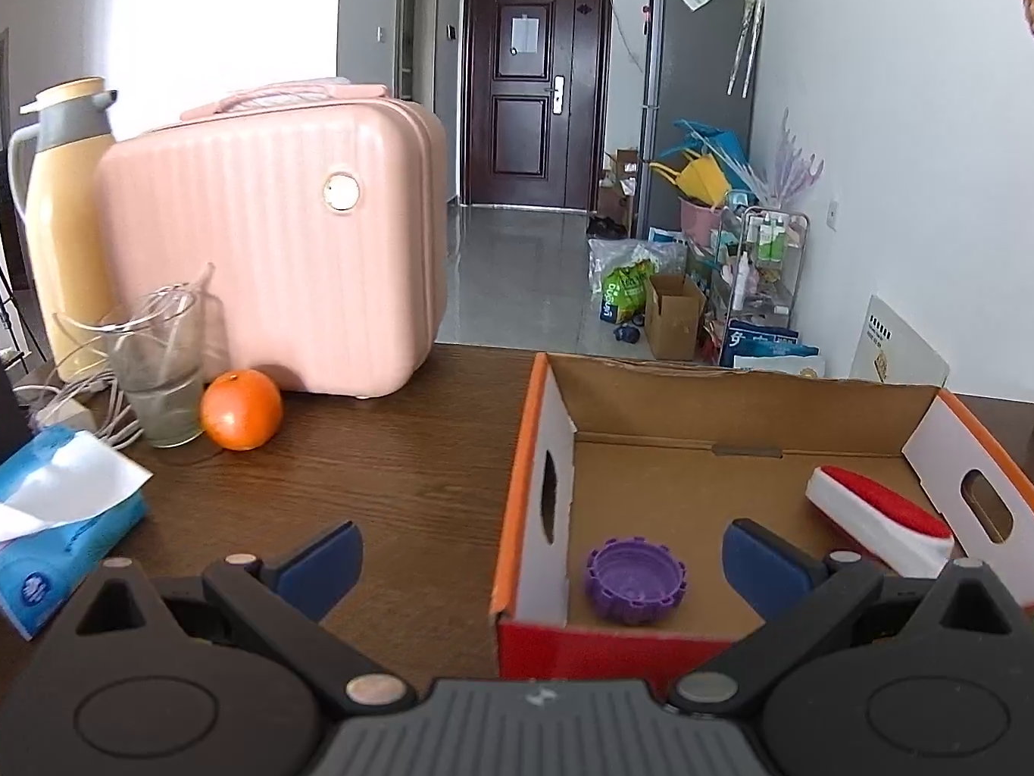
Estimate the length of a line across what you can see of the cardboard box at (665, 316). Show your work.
True span ≈ 22.2 cm
Edge pixels: (646, 314), (700, 320)
Apparent span = √((700 - 646)² + (320 - 314)²) = 54 px
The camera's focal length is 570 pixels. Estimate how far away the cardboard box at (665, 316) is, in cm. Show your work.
Distance from the camera = focal length × true span / apparent span = 570 × 22.2 / 54 = 234.3 cm
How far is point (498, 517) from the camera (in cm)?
34.5
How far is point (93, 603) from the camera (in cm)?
6.4
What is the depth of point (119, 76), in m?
2.130
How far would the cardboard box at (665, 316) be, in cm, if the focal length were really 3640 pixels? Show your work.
Distance from the camera = focal length × true span / apparent span = 3640 × 22.2 / 54 = 1496.4 cm
